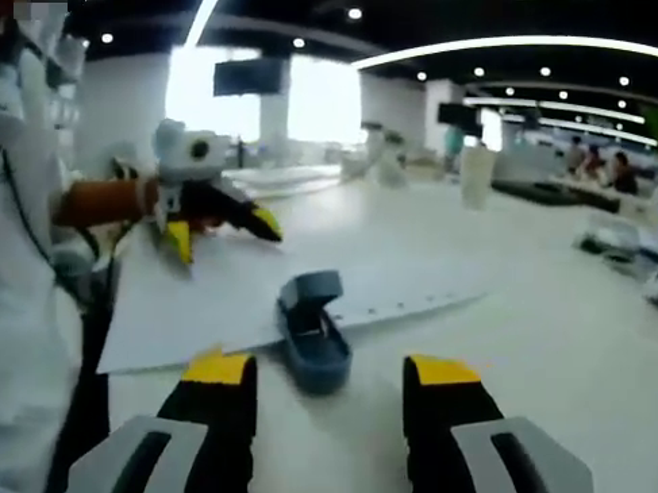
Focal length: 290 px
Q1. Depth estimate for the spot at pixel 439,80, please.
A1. Its depth is about 5.19 metres.

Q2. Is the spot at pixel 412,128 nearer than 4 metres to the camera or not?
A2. no

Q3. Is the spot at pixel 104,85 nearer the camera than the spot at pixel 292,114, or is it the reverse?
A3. The spot at pixel 104,85, it seems.

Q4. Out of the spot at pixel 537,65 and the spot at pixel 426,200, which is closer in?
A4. The spot at pixel 426,200 is in front.

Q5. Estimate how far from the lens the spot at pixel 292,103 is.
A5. Estimated at 4.52 metres.

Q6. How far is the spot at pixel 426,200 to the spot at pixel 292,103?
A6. Close to 4.66 metres.

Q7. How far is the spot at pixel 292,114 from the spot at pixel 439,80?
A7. Looks like 3.40 metres.

